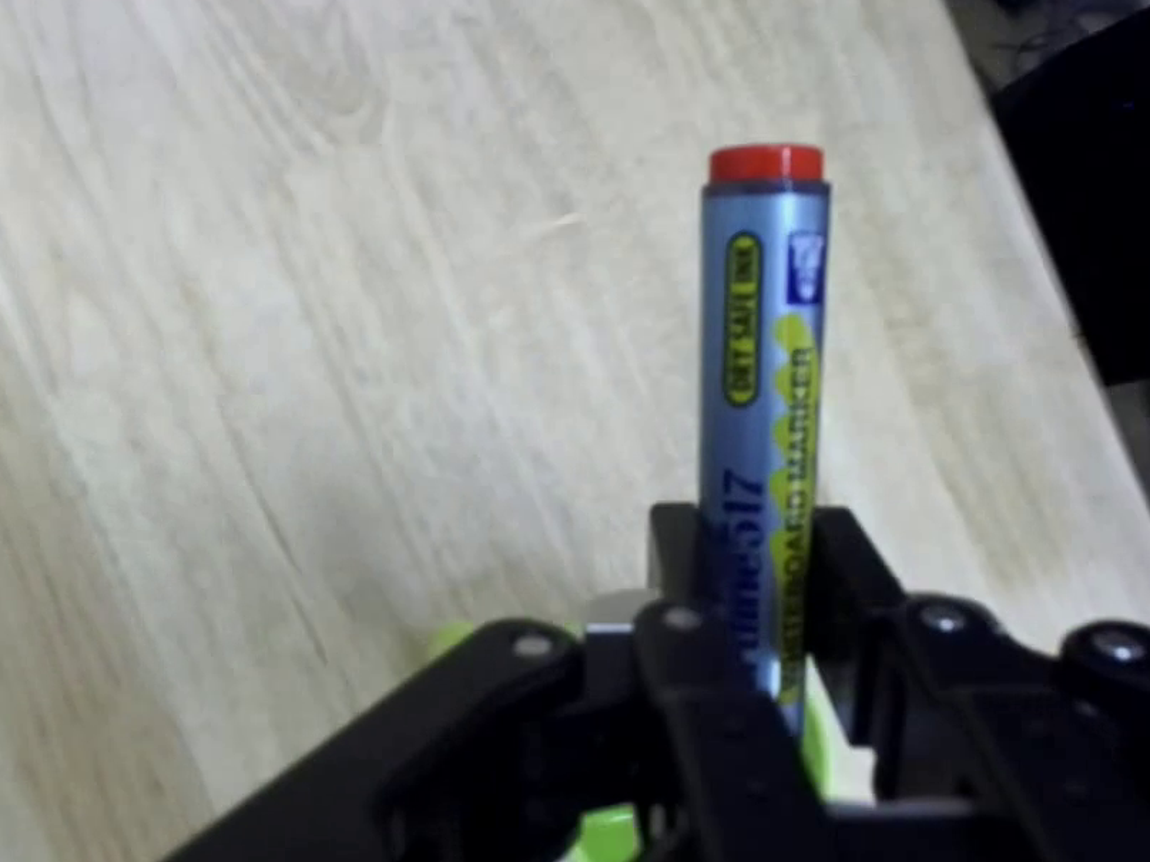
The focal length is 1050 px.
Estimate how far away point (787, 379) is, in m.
0.15
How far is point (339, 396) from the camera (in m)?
0.37
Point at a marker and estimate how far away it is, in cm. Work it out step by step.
Pixel: (763, 351)
Endpoints: (700, 439), (818, 440)
Size in pixels = √((818 − 700)² + (440 − 439)²) = 118 px
Real size ≈ 1.7 cm
Distance = focal length × real size ÷ size in pixels = 1050 × 1.7 ÷ 118 = 15.1 cm
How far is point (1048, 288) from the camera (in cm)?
45.2
